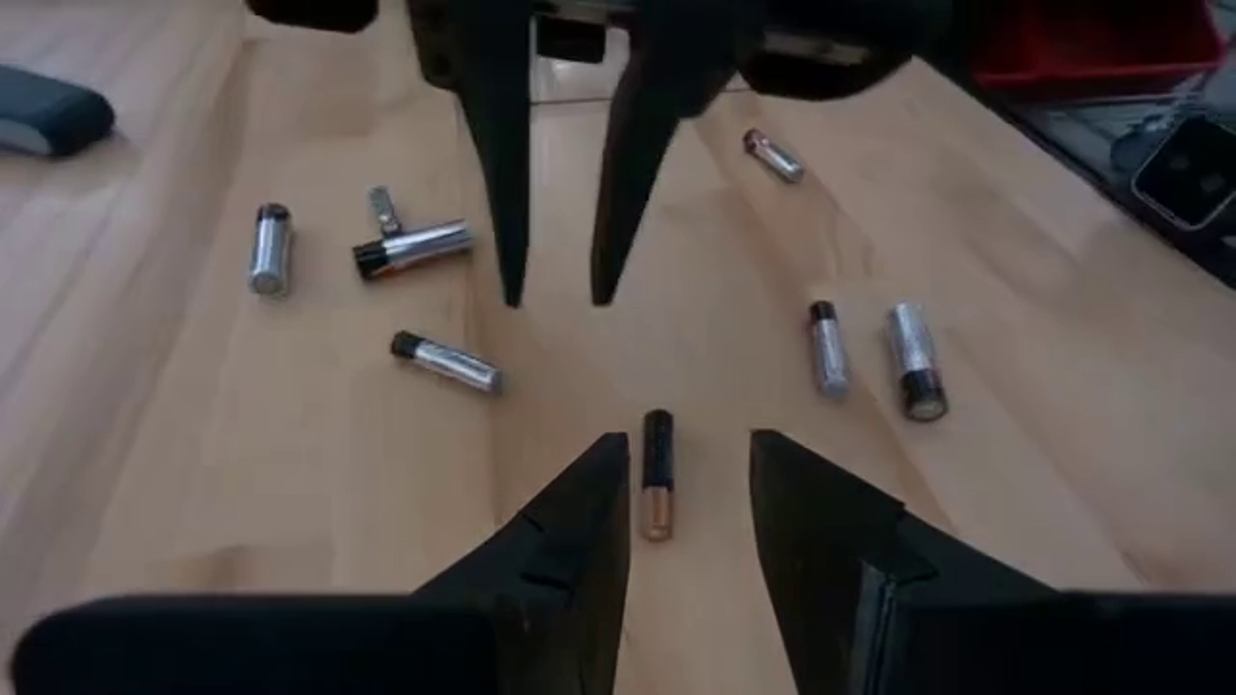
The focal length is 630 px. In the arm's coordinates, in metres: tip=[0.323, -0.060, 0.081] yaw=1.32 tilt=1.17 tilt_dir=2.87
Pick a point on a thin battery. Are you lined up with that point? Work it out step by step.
Thin battery: pixel (657, 475)
Where the gripper would land if it went straight down: (644, 651)
Gap right in the image ≈ 0.005 m
Gap up in the image ≈ 0.051 m
Image right, in the arm's axes = (cos(yaw), sin(yaw)) = (cos(1.32), sin(1.32)) = (0.248, 0.969)
Image up, in the arm's axes = (-sin(yaw), cos(yaw)) = (-0.969, 0.248)
Move = gap right * image right + gap up * image up = 0.005 * (0.248, 0.969) + 0.051 * (-0.969, 0.248) = (-0.048, 0.017) m
New position = tip + move = (0.323, -0.060) + (-0.048, 0.017) = (0.275, -0.043) m
Length of the move = sqrt((-0.048)^2 + 0.017^2) = 0.051 m
Lined up (within 0.02 m)? 0.051 >= 0.02, so no
